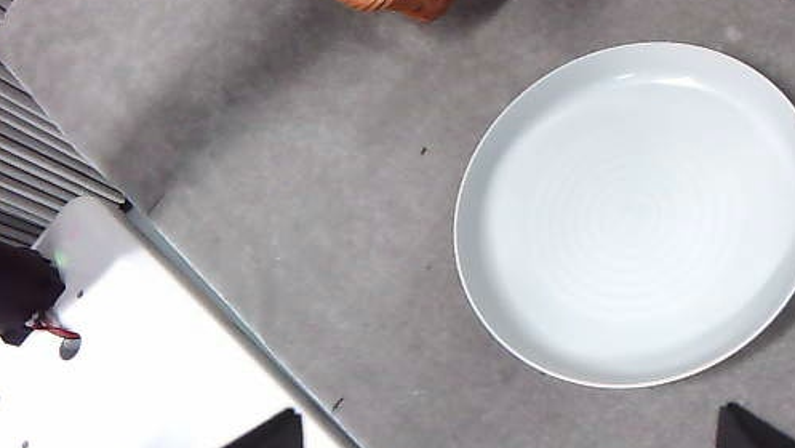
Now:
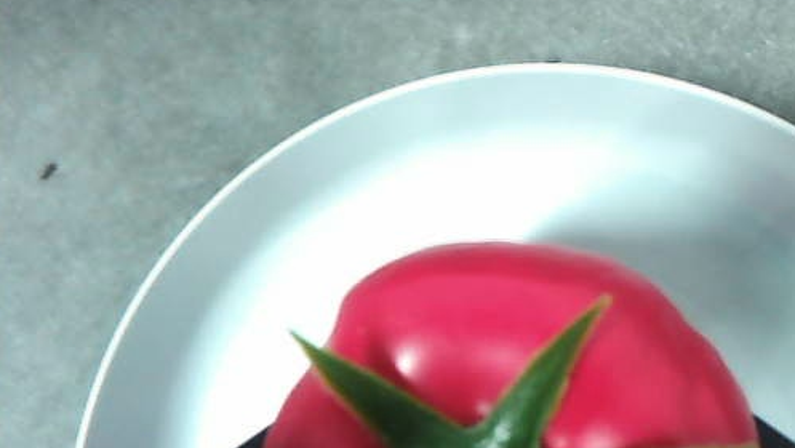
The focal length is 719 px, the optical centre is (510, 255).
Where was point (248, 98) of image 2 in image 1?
[497, 104]
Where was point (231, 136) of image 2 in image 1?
[492, 119]
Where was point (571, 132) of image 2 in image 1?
[618, 76]
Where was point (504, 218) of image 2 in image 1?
[599, 114]
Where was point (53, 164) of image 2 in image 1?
[425, 146]
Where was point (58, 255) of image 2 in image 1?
[430, 177]
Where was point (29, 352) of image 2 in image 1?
[422, 214]
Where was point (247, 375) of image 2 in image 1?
[509, 192]
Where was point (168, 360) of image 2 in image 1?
[481, 189]
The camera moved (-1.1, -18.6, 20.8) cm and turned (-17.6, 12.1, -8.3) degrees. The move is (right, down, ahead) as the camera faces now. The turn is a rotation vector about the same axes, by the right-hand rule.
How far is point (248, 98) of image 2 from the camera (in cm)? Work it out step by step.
Same point in image 1: (497, 104)
Lens distortion: small
Corrected for the turn = (497, 104) rotated by (17.6, -12.1, 8.3) degrees = (373, -171)
Parallax in y = -171 - 98 = -269 px
Pixels from centre = -171 - 255 = -426 px
Depth = (focal length * move down - pixels from centre * move ahead) / parallax = (719 * (-18.6) - (-426) * 20.8) / (-269) = (-13373.4 - (-8860.8)) / (-269) = -4512.6 / (-269) = 16.8 cm
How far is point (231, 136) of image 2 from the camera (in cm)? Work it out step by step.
Same point in image 1: (492, 119)
Lens distortion: small
Corrected for the turn = (492, 119) rotated by (17.6, -12.1, 8.3) degrees = (366, -153)
Parallax in y = -153 - 136 = -289 px
Pixels from centre = -153 - 255 = -408 px
Depth = (focal length * move down - pixels from centre * move ahead) / parallax = (719 * (-18.6) - (-408) * 20.8) / (-289) = (-13373.4 - (-8486.4)) / (-289) = -4887 / (-289) = 16.9 cm
